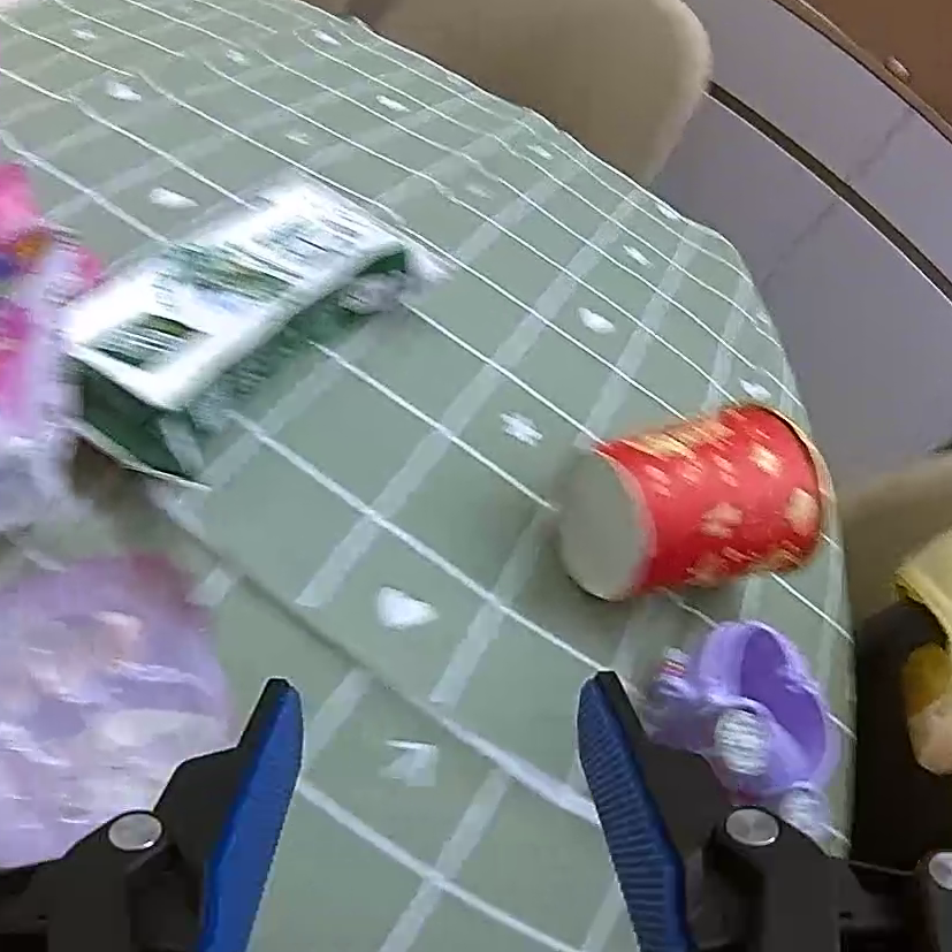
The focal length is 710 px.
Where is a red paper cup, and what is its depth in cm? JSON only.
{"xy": [709, 512], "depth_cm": 21.6}
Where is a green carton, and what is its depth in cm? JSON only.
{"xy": [237, 317], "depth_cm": 21.0}
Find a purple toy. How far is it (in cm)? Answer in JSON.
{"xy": [749, 720], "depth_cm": 17.9}
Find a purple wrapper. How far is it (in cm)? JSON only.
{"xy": [76, 697], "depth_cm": 16.5}
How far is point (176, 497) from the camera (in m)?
0.207
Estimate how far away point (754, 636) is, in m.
0.217
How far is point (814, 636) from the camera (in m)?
0.285
